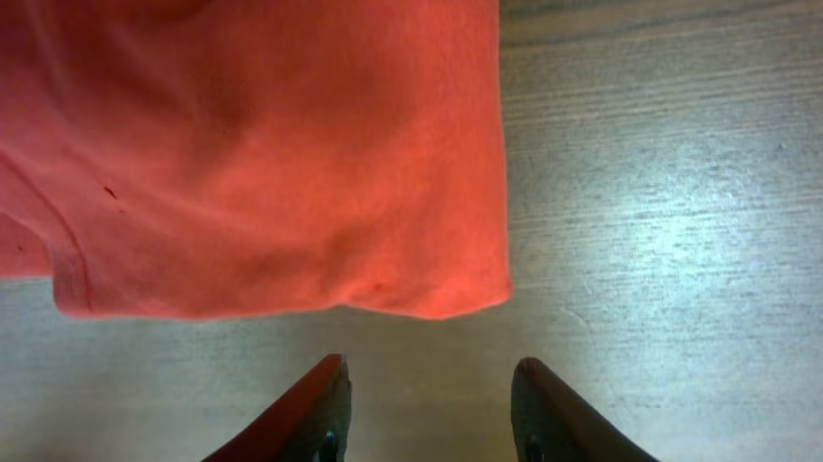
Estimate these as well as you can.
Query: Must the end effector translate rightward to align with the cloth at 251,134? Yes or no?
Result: no
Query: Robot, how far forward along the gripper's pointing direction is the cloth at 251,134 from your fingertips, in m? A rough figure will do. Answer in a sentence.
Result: Measured along the approach axis, the fingertips are short of the cloth at 251,134 by 0.07 m.
